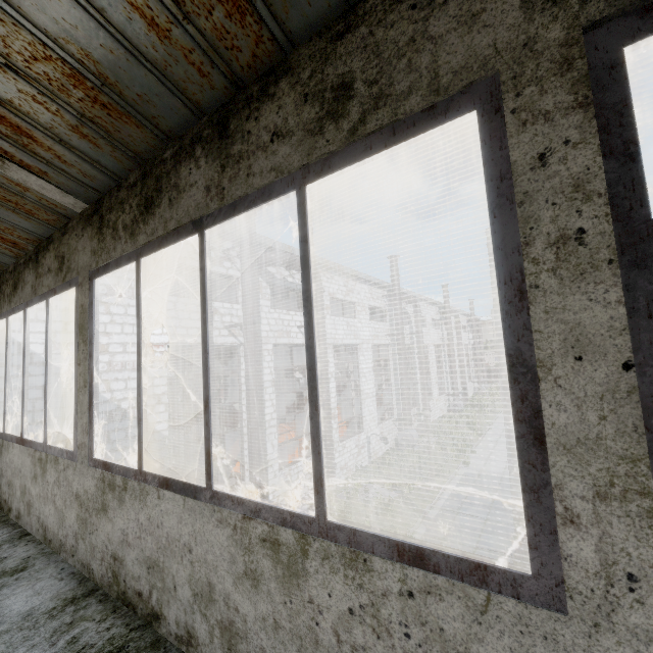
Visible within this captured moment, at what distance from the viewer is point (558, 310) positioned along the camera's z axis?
0.88 meters

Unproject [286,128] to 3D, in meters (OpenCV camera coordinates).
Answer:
(-0.18, -0.90, 1.48)

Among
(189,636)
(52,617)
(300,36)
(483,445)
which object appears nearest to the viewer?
(300,36)

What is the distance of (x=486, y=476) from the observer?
51.8 feet

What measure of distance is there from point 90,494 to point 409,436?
2080 centimetres

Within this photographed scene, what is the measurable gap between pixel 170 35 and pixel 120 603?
3271 mm

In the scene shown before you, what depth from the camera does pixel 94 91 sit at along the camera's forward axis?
1.79m

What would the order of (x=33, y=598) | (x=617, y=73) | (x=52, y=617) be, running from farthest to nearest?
(x=33, y=598) → (x=52, y=617) → (x=617, y=73)

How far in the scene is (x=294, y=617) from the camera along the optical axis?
4.39 feet

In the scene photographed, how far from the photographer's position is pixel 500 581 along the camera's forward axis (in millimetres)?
937

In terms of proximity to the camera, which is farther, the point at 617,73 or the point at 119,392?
the point at 119,392

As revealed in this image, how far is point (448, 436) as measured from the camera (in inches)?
912

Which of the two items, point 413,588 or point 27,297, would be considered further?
point 27,297

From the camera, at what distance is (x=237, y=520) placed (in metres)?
1.55

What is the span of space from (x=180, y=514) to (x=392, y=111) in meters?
2.20

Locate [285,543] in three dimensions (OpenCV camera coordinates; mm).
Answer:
(-175, 917, 1381)

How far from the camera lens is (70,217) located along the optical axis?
9.68 ft

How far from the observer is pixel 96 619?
2.01 meters

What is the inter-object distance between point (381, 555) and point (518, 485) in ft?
24.9

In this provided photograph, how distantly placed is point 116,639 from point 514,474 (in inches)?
299

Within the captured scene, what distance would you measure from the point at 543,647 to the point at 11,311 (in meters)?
5.39

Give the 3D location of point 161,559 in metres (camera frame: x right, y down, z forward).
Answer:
(-0.96, 1.35, 1.90)

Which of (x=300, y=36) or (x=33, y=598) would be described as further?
(x=33, y=598)
